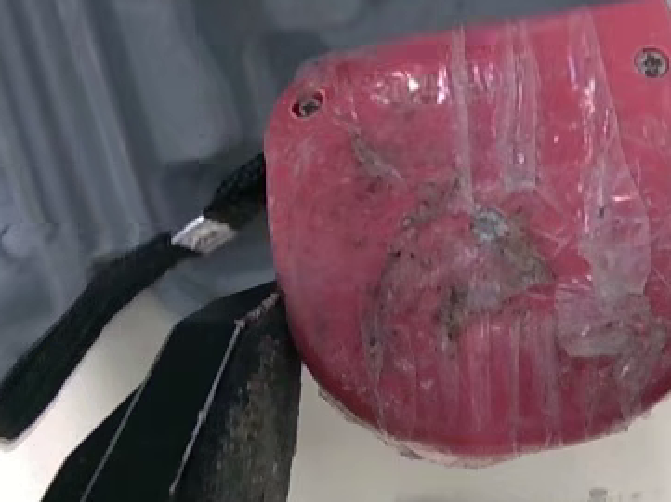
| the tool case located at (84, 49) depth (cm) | 12.2 |
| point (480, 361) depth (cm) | 8.1 |
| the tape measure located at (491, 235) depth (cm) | 8.3 |
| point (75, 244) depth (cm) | 13.0 |
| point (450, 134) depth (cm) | 8.7 |
